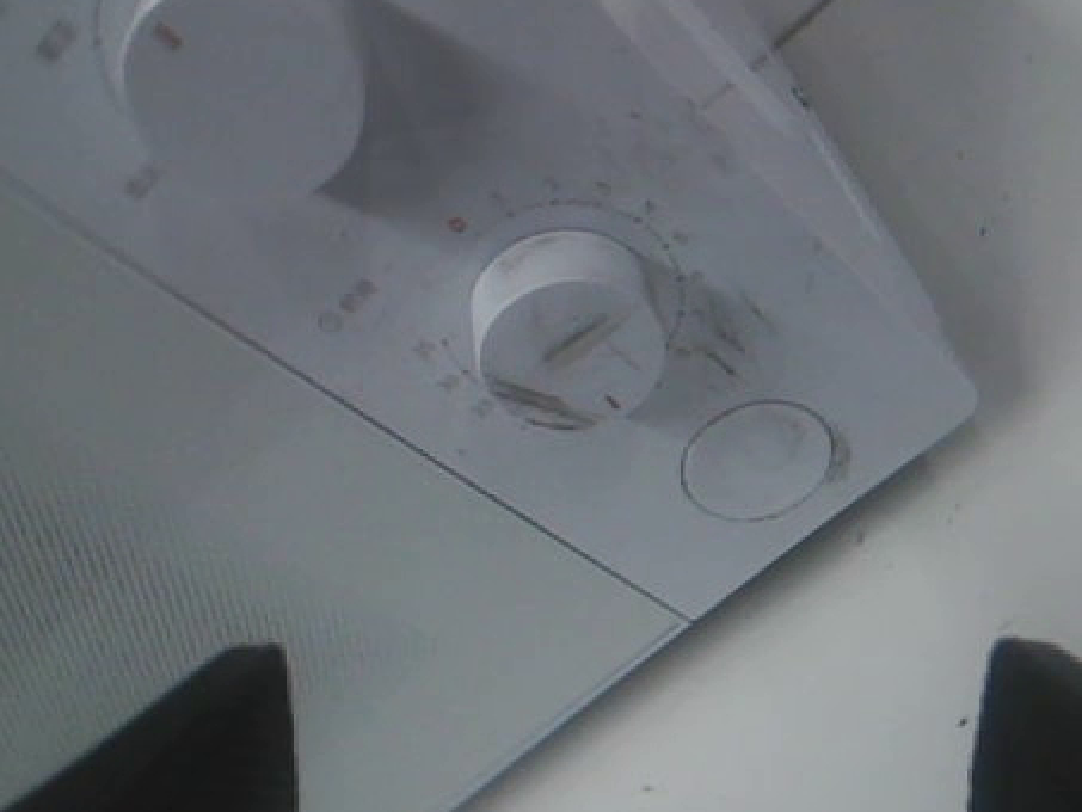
To get the round button at pixel (760, 459) more centred, should the arm rotate the camera a bit left?
No
A vertical line starts at the photo's centre and slides sideways. To reach a side edge without ever crossing the round button at pixel (760, 459), which way should it slide, right or left?
Left
